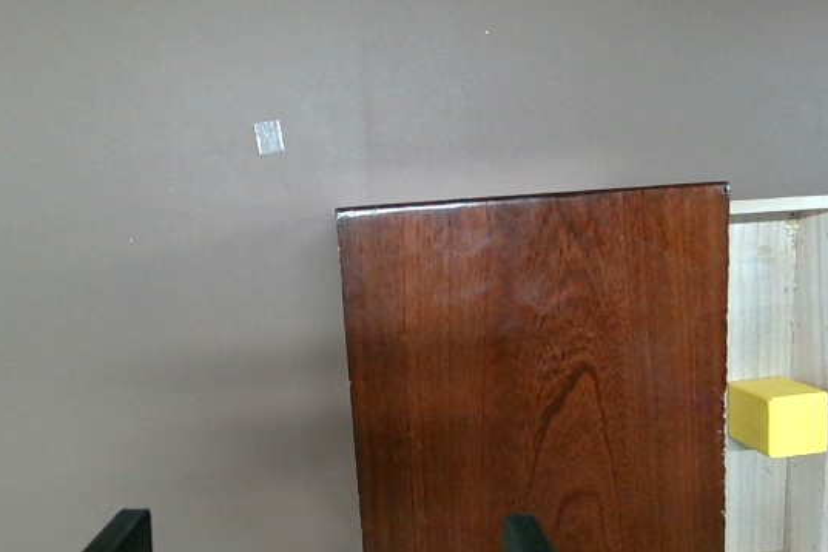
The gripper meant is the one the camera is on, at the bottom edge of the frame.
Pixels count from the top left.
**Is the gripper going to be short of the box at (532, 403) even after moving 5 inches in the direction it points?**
Yep.

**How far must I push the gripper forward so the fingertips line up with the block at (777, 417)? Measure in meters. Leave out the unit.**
0.286

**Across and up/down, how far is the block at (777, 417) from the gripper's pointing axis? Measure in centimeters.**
right by 32.4, down by 5.2

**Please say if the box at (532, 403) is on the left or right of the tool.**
right

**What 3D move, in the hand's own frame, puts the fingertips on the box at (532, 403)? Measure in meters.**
right by 0.120, down by 0.026, forward by 0.232

